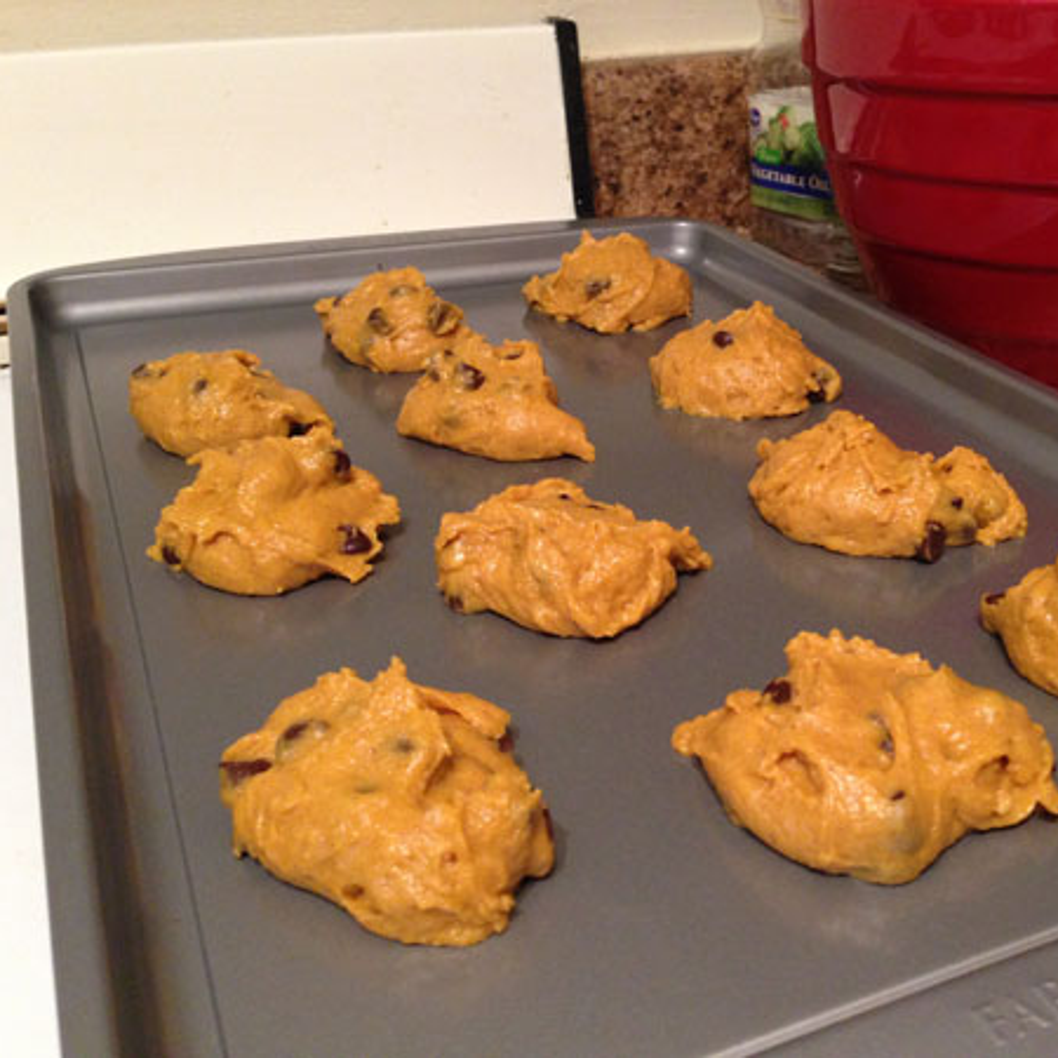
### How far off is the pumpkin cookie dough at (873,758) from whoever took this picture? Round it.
31 cm.

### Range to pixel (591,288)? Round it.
46 cm.

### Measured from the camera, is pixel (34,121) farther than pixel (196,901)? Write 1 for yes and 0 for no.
1

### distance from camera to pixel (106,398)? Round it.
42 cm.

